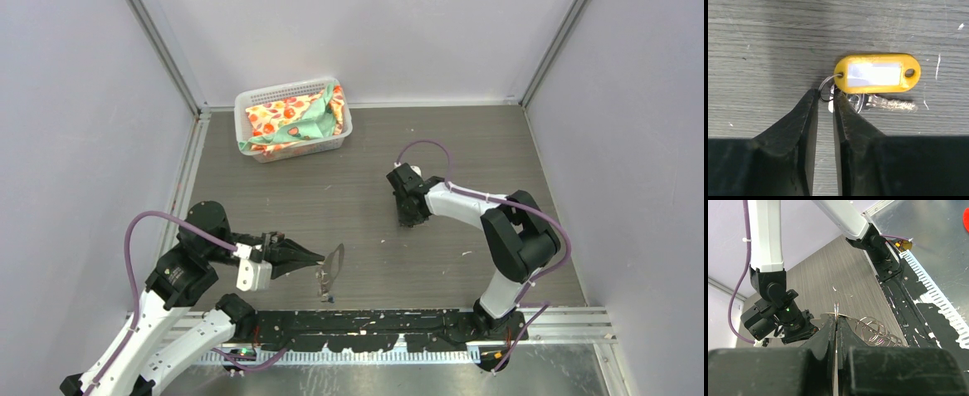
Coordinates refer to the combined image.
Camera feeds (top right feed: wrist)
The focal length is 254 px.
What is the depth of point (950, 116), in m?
0.161
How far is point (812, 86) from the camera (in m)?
0.148
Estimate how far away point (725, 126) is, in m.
0.160
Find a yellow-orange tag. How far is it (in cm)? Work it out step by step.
Pixel: (877, 73)
Opposite edges: (833, 74), (921, 72)
Apparent span = √((921 − 833)² + (74 − 72)²) = 88 px
Actual span ≈ 4.9 cm
Depth = focal length × actual span ÷ apparent span = 254 × 4.9 ÷ 88 = 14.1 cm
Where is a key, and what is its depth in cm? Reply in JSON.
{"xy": [885, 103], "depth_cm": 15.4}
